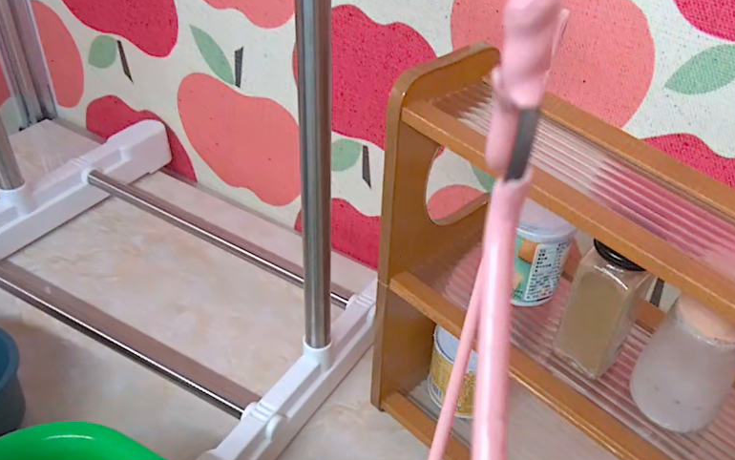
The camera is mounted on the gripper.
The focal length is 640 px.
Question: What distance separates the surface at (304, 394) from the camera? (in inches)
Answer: 22.4 in

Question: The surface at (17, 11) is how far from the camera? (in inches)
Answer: 35.7 in

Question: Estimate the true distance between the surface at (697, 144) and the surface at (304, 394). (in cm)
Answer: 39.9 cm

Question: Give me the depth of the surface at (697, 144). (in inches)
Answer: 20.9 in

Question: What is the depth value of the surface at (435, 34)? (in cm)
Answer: 62.8 cm

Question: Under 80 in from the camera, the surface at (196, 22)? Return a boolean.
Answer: true

